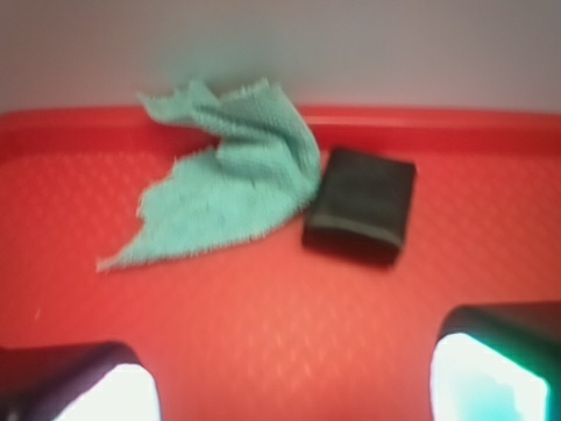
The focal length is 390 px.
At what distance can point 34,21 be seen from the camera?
0.166 meters

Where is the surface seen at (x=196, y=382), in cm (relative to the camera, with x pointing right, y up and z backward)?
(-3.4, -6.9, -15.1)

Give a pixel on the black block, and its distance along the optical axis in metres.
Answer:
(362, 206), 0.162 metres

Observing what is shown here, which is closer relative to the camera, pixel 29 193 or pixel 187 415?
pixel 187 415

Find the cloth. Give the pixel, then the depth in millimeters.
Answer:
[229, 177], 189 millimeters

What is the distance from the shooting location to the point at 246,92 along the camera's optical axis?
0.167 m

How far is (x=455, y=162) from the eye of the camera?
7.77 inches

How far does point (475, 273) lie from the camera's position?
0.170 meters

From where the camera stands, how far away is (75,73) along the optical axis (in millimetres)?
190

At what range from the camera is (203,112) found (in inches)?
6.88

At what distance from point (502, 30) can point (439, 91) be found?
3.9 cm

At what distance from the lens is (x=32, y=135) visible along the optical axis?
201 millimetres

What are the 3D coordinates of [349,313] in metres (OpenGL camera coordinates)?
(0.030, -0.044, -0.163)

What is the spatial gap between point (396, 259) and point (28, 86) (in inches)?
7.91

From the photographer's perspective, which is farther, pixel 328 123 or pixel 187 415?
pixel 328 123

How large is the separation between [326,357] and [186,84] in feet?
0.475

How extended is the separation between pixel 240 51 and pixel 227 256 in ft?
0.309

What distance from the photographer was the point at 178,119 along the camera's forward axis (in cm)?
17.7
